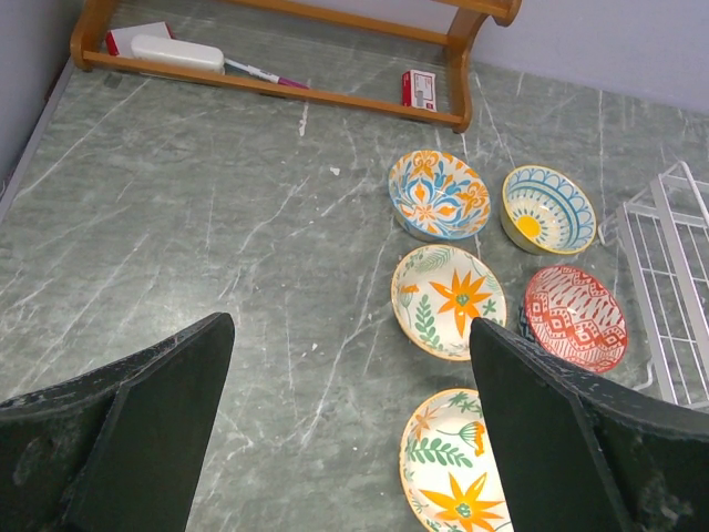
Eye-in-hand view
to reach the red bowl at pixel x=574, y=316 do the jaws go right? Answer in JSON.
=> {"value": true}
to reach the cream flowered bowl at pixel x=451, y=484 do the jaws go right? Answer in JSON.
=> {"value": true}
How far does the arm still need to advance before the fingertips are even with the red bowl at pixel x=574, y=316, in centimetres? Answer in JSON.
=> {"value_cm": 19.7}
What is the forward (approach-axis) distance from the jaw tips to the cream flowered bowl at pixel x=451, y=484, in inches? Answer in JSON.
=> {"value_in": 0.8}
